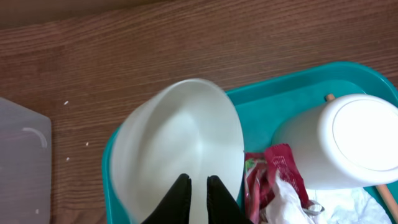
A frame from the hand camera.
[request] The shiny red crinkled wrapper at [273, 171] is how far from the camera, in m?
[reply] 0.162 m
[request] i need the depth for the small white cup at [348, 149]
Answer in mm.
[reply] 121 mm
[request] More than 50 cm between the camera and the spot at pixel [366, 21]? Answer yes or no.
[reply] No
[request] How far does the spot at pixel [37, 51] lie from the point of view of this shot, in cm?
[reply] 27.6 cm
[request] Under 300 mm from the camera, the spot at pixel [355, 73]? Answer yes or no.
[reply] Yes
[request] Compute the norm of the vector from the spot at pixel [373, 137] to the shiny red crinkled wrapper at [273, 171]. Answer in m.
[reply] 0.069 m
